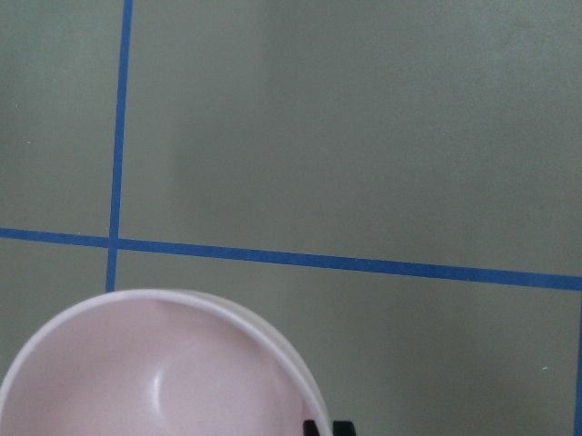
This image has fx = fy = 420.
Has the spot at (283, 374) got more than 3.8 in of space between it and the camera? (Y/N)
Y.
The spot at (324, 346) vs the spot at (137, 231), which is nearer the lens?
The spot at (324, 346).
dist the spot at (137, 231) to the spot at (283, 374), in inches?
9.9 in.
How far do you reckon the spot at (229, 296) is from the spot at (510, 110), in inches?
10.6 in.
